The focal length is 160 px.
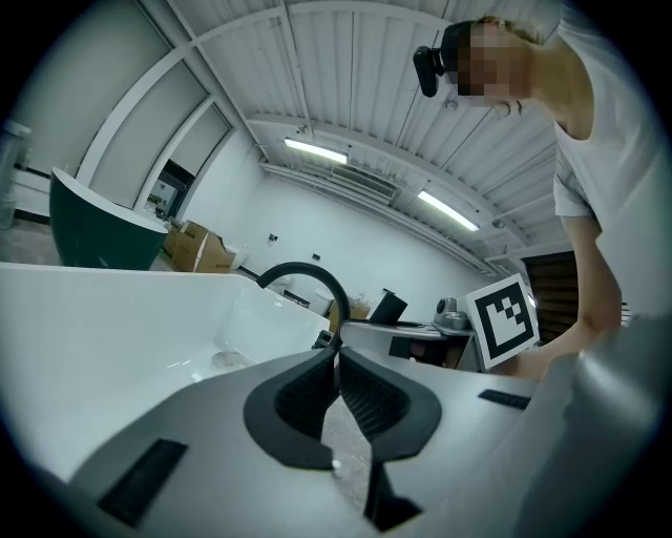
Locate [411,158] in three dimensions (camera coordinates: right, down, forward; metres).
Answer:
(1.072, -1.585, 1.853)

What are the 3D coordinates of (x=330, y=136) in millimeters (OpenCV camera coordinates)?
(-78, -2018, 1976)

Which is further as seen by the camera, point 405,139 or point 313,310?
point 313,310

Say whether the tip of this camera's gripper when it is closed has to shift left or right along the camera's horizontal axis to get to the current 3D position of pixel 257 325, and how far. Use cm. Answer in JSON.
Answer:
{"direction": "left", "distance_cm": 52.1}

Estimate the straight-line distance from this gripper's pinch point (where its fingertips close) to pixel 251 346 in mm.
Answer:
1061

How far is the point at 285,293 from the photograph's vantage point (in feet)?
11.394

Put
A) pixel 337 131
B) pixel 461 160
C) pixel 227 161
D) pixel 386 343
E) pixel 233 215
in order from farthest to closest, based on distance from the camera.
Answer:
pixel 233 215, pixel 227 161, pixel 337 131, pixel 461 160, pixel 386 343

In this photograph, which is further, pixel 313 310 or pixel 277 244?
pixel 277 244

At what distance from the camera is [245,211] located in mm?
3629

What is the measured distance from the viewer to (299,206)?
359.1 cm

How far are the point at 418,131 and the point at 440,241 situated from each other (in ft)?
7.542

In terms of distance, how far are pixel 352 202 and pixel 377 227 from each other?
0.825m

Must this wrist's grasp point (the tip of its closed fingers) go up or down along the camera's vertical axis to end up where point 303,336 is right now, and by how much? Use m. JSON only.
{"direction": "down", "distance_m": 0.384}

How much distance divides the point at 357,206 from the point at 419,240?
5.439 feet

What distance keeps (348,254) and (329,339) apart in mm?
3015

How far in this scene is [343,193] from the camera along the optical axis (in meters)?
3.212

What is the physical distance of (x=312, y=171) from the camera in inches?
127.29

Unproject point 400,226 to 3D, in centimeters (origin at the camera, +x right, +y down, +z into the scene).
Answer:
(149.5, -99.6, 342.6)

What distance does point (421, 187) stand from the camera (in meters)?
2.432

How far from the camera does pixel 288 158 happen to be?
3258mm

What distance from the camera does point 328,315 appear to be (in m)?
2.769

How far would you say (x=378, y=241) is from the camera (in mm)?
3487

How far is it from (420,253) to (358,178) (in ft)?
7.134

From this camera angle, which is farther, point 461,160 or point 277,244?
point 277,244

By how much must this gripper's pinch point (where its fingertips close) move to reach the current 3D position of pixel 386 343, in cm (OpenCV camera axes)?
(4.1, 1.6, 2.8)

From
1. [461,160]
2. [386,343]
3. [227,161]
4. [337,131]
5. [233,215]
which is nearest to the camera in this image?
[386,343]

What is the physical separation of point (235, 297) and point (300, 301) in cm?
251.4
